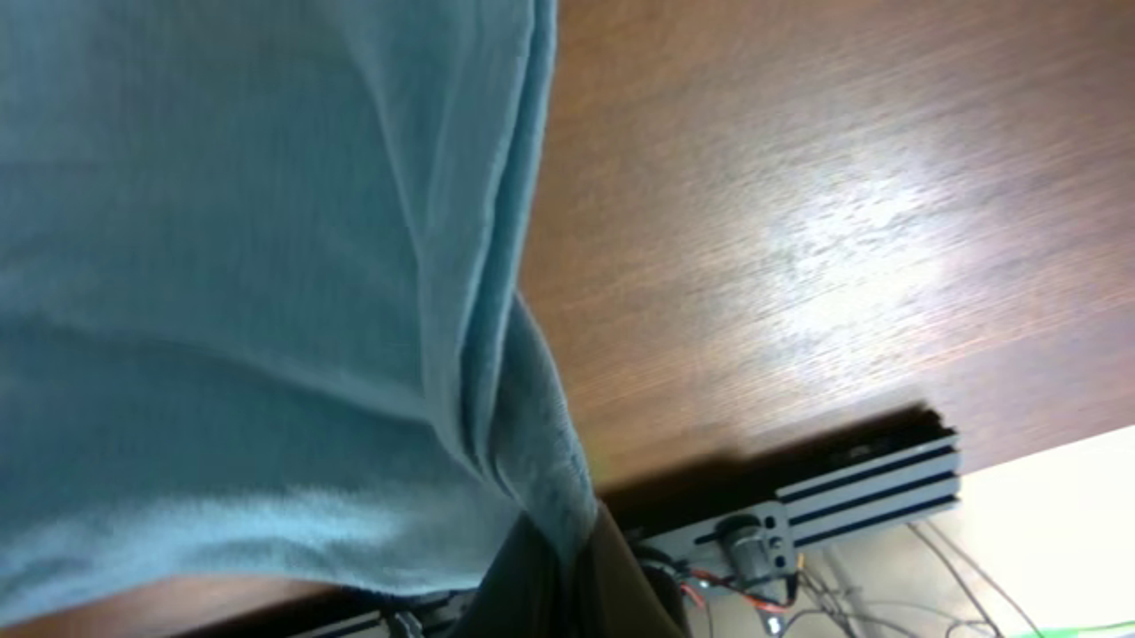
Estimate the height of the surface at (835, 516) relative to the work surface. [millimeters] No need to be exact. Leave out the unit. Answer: 19
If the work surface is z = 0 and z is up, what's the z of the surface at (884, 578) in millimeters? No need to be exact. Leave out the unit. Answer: 0
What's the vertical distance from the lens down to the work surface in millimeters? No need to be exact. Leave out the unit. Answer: 244
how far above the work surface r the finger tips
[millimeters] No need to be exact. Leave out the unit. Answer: 177
